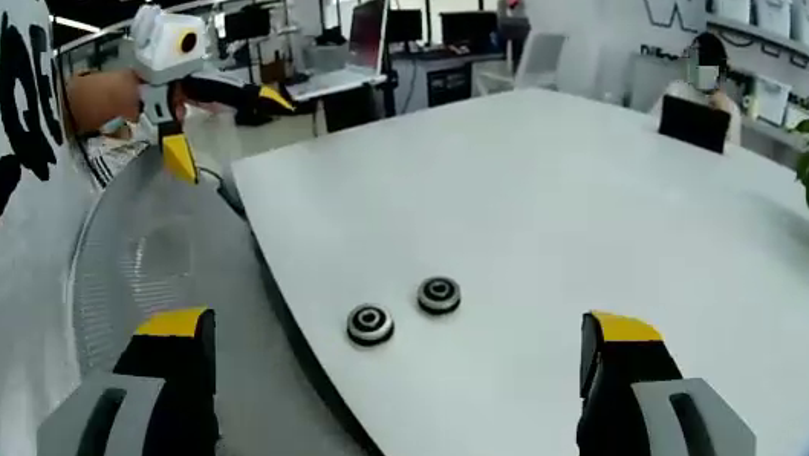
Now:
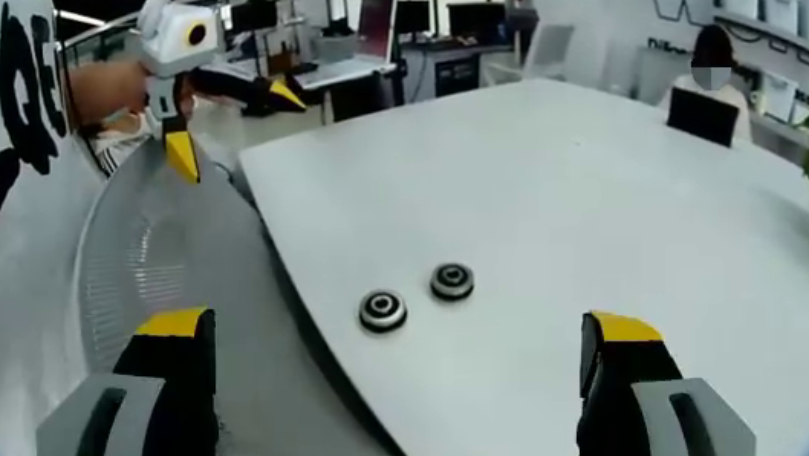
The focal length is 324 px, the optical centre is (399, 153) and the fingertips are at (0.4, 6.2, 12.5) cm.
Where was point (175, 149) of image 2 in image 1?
[172, 151]
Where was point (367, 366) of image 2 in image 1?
[356, 379]
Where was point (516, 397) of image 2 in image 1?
[505, 407]
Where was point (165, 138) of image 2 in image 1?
[162, 141]
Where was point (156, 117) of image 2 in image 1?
[152, 122]
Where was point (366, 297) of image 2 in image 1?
[353, 311]
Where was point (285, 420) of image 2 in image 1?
[276, 432]
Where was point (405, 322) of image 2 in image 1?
[393, 335]
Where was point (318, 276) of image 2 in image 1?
[309, 286]
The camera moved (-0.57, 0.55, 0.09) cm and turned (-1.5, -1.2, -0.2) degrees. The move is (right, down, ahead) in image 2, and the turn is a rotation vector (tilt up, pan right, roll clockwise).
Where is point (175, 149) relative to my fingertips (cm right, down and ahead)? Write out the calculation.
Match in image 1: (172, 151)
Lens distortion: too large to triangulate
Estimated depth ≈ 21.8 cm
Right of the camera ≈ -18.2 cm
Down from the camera ≈ -0.3 cm
Offset = (right, down, depth) - fingertips = (-18.2, -0.3, 21.8) - (0.4, 6.2, 12.5) = (-18.6, -6.5, 9.3) cm
Is that point where the fingertips would close? no
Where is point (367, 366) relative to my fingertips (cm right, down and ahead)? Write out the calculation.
Match in image 1: (356, 379)
Lens distortion: too large to triangulate
Estimated depth ≈ 22.6 cm
Right of the camera ≈ -2.6 cm
Down from the camera ≈ 17.7 cm
Offset = (right, down, depth) - fingertips = (-2.6, 17.7, 22.6) - (0.4, 6.2, 12.5) = (-3.0, 11.5, 10.1) cm
Is that point where the fingertips would close? no
